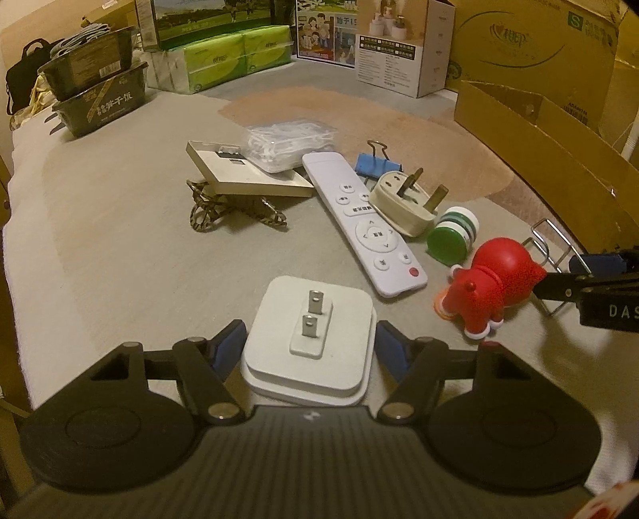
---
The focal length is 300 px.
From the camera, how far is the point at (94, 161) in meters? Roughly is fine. 0.32 m
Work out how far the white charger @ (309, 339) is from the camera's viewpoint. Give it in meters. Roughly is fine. 0.13 m
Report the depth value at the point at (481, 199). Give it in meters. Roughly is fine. 0.25 m
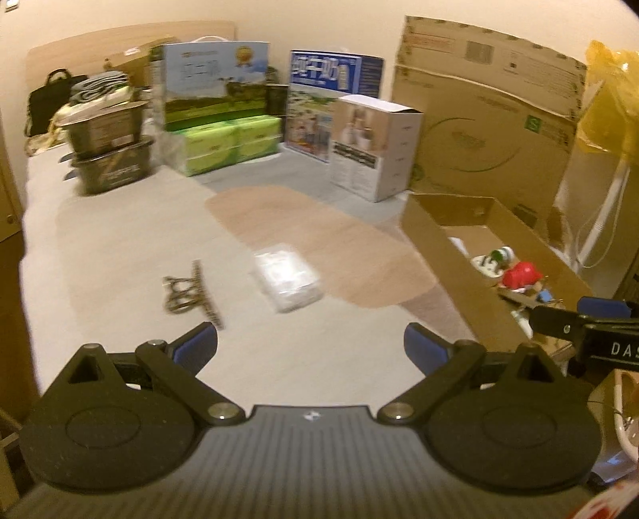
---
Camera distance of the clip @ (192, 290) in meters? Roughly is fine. 0.34 m
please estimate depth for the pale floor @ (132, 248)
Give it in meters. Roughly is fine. 0.39 m
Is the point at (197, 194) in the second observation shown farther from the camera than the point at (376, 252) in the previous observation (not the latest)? yes
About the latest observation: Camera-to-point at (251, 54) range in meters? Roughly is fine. 0.59 m
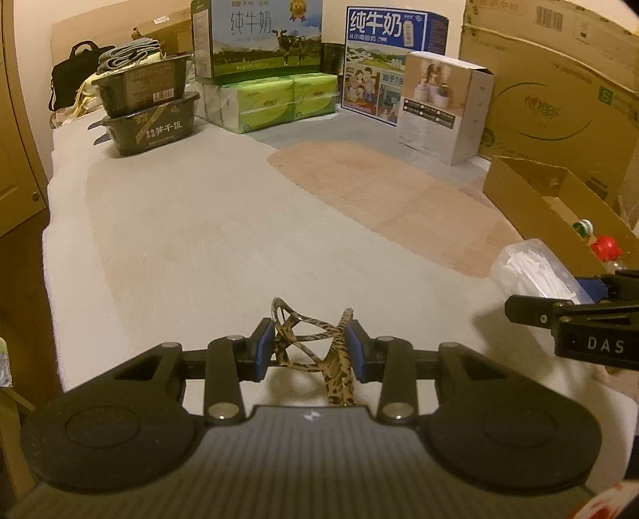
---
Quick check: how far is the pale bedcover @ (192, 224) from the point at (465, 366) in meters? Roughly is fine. 0.31 m
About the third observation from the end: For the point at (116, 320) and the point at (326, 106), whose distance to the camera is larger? the point at (326, 106)
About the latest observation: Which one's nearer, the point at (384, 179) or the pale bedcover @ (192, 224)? the pale bedcover @ (192, 224)
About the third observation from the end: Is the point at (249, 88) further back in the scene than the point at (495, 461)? yes
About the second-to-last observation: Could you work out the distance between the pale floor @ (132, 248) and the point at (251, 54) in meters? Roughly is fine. 0.52 m
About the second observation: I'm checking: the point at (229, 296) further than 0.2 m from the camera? yes
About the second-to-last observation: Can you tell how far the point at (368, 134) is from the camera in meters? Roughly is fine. 0.51 m
